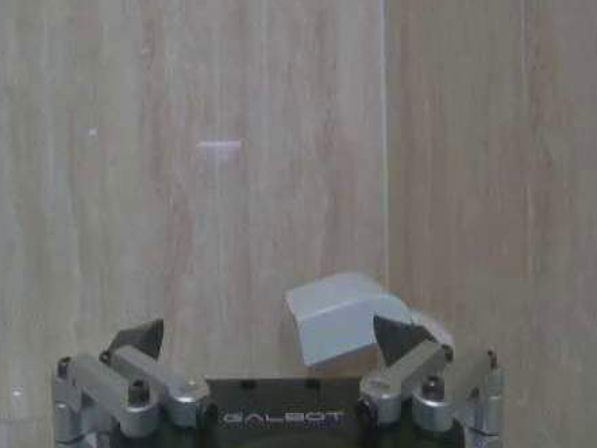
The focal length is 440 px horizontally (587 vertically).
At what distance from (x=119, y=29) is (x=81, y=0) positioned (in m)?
0.05

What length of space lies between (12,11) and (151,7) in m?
0.16

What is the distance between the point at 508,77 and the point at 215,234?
0.33 m

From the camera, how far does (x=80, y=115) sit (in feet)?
1.61

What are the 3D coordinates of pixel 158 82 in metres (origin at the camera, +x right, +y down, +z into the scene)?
(-0.169, -0.129, 0.511)

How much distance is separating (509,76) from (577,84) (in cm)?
6.9

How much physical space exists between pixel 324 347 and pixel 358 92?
10.91 inches

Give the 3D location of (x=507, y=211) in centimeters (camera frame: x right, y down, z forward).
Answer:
(17.5, -0.9, 38.4)

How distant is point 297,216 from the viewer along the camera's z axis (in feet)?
1.83

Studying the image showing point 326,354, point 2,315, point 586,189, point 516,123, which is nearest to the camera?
point 586,189

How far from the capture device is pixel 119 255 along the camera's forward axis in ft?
1.66

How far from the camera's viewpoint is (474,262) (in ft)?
1.41

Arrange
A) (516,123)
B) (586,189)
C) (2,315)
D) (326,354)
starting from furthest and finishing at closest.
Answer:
1. (2,315)
2. (326,354)
3. (516,123)
4. (586,189)

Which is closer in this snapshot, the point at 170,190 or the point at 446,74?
the point at 446,74

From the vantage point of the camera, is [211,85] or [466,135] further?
[211,85]

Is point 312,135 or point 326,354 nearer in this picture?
point 326,354

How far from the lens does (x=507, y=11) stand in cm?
37.6

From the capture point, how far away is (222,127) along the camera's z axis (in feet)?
1.75

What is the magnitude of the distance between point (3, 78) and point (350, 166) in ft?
1.41

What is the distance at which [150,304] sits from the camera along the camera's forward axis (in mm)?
517

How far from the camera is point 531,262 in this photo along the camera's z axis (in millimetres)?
359

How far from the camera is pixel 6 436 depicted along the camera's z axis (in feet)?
1.58

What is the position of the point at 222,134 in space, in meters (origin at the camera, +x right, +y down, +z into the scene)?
(-0.094, -0.084, 0.532)
